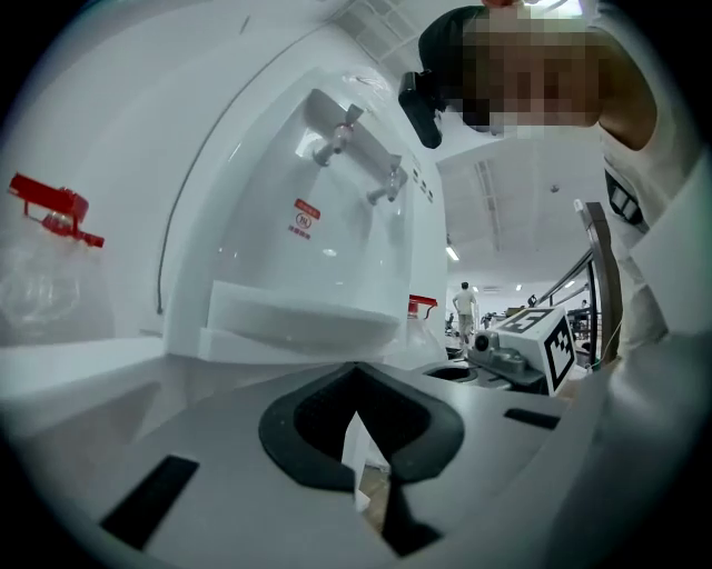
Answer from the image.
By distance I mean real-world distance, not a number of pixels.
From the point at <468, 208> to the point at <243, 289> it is 4664 mm.
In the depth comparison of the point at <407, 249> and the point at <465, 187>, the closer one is the point at <407, 249>.
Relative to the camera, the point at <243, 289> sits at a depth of 102 mm.
